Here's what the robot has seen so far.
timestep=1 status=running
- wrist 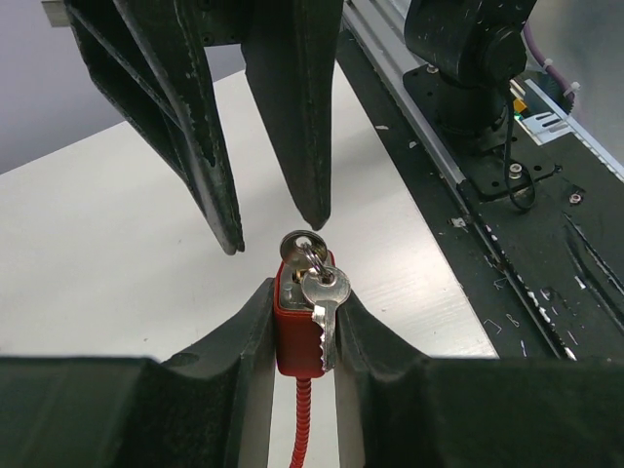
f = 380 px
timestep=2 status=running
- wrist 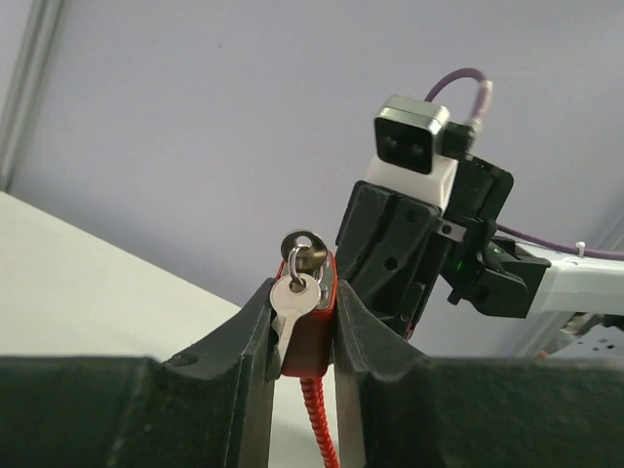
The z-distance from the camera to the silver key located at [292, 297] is 115 mm.
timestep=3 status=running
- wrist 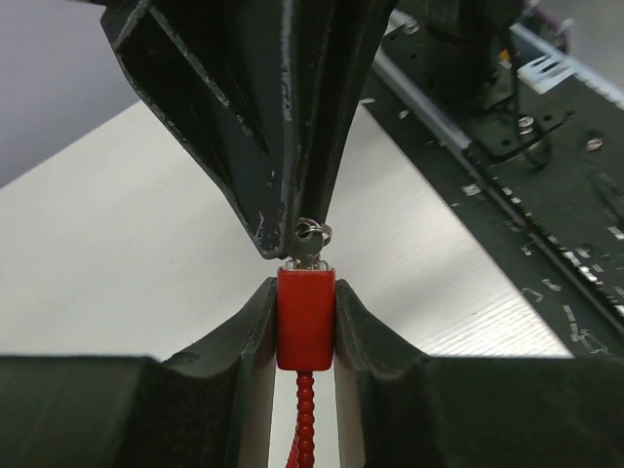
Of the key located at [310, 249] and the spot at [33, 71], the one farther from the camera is the spot at [33, 71].
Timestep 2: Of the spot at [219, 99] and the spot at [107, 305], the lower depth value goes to the spot at [107, 305].
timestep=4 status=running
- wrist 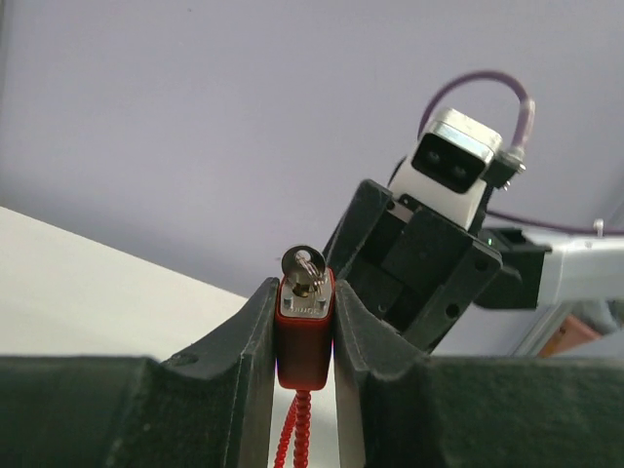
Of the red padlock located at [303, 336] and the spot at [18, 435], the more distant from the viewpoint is the red padlock located at [303, 336].
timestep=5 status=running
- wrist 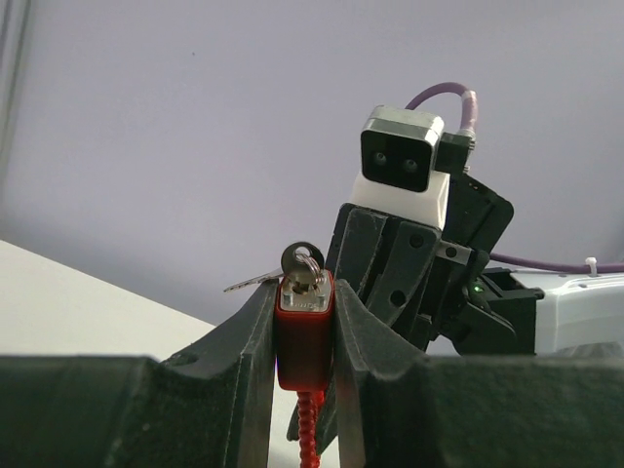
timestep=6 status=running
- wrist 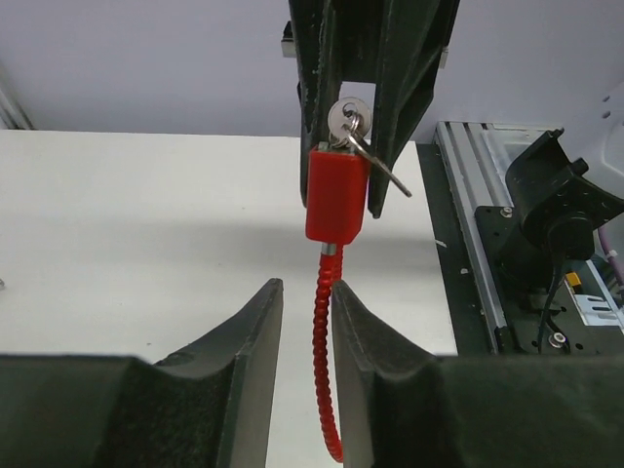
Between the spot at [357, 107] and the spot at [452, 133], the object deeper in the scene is the spot at [452, 133].
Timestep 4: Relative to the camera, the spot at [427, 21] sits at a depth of 532 mm.
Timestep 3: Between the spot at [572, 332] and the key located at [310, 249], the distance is 244 mm.
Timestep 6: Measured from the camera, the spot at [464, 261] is 449 mm away.
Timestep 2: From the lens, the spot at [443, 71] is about 604 mm away.
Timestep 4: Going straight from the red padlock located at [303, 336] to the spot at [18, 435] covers 91 mm.
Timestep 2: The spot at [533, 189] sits 666 mm from the camera.
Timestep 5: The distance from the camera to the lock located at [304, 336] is 116 mm.
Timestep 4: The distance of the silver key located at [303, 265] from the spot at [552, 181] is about 651 mm.
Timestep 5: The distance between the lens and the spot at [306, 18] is 533 mm.
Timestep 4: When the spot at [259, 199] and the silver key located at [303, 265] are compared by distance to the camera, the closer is the silver key located at [303, 265].
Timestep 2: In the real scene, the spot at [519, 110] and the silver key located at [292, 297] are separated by 655 mm, point to point.
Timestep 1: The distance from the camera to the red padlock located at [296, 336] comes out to 114 mm.
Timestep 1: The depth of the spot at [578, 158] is 340 mm.
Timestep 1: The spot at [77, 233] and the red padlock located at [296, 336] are 465 mm apart.
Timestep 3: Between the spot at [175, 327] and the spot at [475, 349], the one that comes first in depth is the spot at [475, 349].
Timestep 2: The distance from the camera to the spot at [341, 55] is 600 mm.
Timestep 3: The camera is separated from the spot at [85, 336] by 373 mm.
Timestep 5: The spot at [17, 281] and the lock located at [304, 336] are 577 mm apart.
